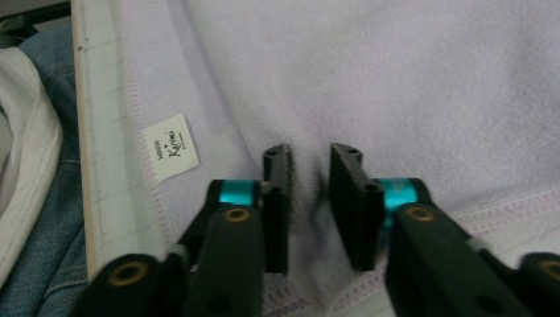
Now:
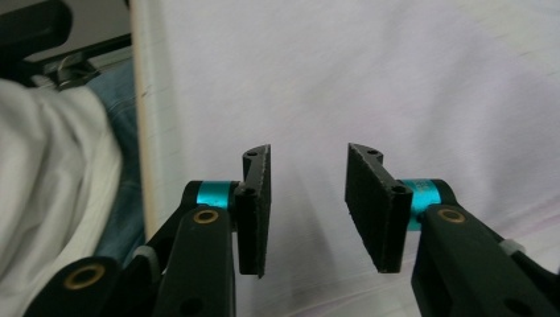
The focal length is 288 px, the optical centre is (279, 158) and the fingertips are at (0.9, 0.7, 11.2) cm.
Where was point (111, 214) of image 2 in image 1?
[48, 197]
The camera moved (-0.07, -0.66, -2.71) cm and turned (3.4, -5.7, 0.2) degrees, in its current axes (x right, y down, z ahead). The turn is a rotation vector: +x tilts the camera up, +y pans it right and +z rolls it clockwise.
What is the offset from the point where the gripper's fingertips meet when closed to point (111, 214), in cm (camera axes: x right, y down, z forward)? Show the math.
Same point in image 1: (48, 197)
Lens distortion: small
Corrected for the turn = (48, 197) rotated by (-3.4, 5.7, -0.2) degrees = (90, 212)
Parallax in x = 90 - 111 = -21 px
Pixels from centre = 90 - 279 = -189 px
Depth = (focal length · move right - pixels from centre · move ahead) / parallax = (288 · (-0.07) - (-189) · (-2.71)) / (-21) = (-20.16 - 512.19) / (-21) = -532.35 / (-21) = 25.4 cm
Right of the camera ≈ -15.0 cm
Down from the camera ≈ 5.0 cm
From the fingertips = (right, down, depth) - fingertips = (-15.0, 5.0, 25.4) - (0.9, 0.7, 11.2) = (-15.9, 4.3, 14.2) cm
Between the fingers? no
